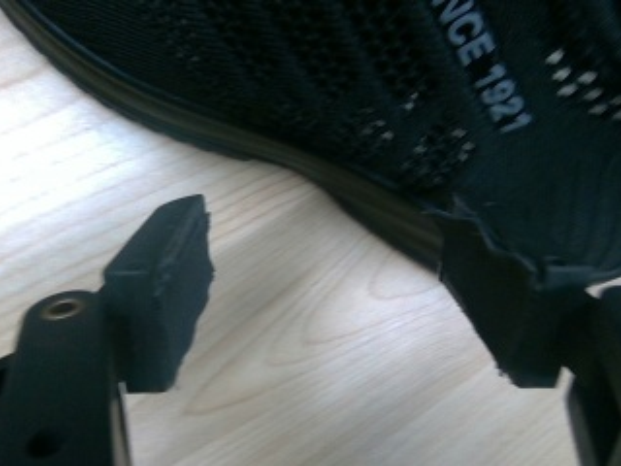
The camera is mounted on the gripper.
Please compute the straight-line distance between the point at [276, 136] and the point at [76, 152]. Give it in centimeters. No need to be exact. About 7 centimeters.
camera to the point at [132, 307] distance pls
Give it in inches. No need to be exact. Its depth is about 3 inches.
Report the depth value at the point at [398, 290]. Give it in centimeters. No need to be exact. Depth: 16 centimeters.
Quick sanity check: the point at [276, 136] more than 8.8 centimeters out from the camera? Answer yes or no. yes
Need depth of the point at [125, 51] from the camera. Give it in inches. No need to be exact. Around 5 inches.
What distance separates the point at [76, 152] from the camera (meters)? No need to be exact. 0.14 meters, roughly.
